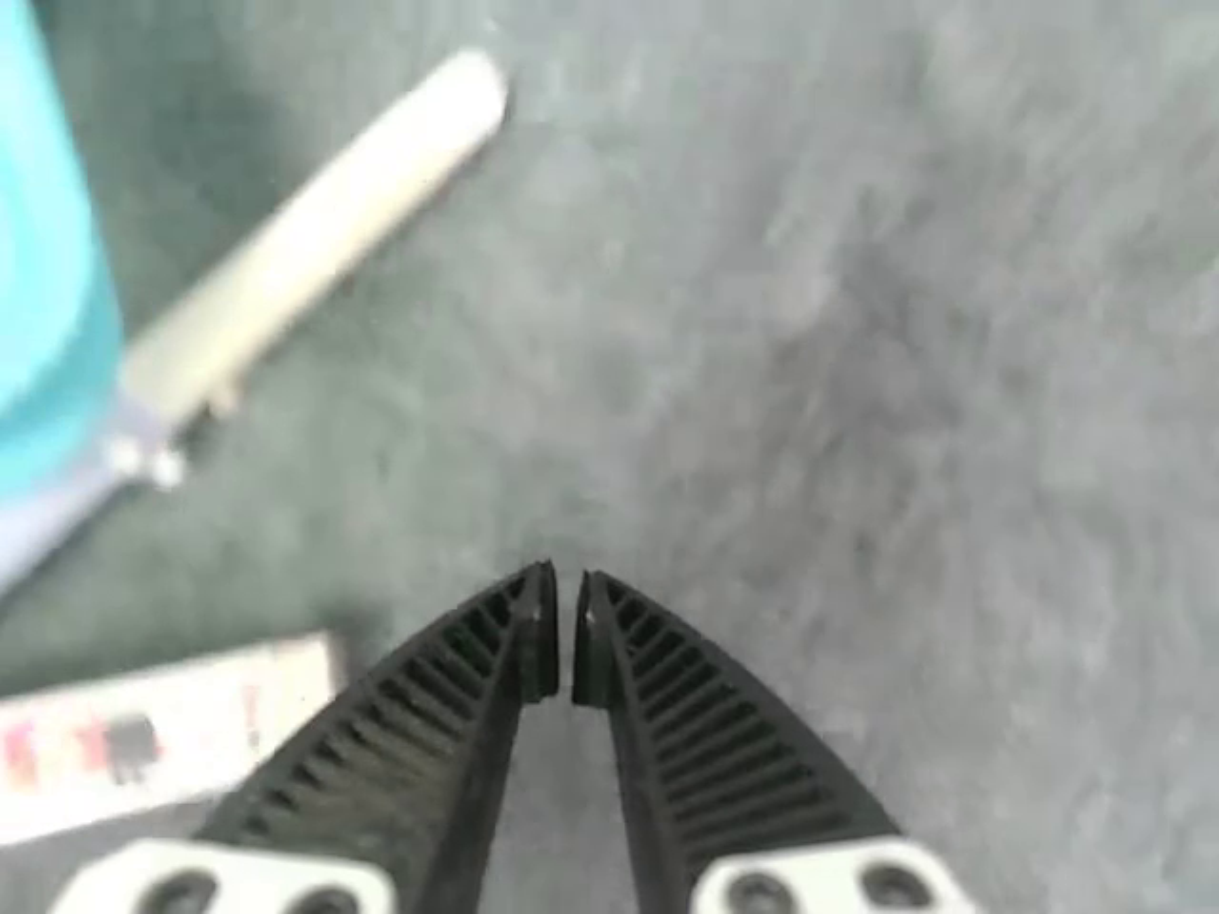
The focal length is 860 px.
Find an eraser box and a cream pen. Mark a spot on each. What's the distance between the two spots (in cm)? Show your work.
Eraser box: pixel (153, 734), depth ≈ 11.1 cm
Cream pen: pixel (313, 218), depth ≈ 13.0 cm
Gap in the image plane ≈ 7.3 cm
Depth gap = 13.0 − 11.1 = 1.9 cm
Total distance = √(gap in the image plane² + depth gap²) = √(7.3² + 1.9²) = 7.5 cm
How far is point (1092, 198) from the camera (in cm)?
15.8
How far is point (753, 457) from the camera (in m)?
0.14
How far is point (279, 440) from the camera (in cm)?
12.9
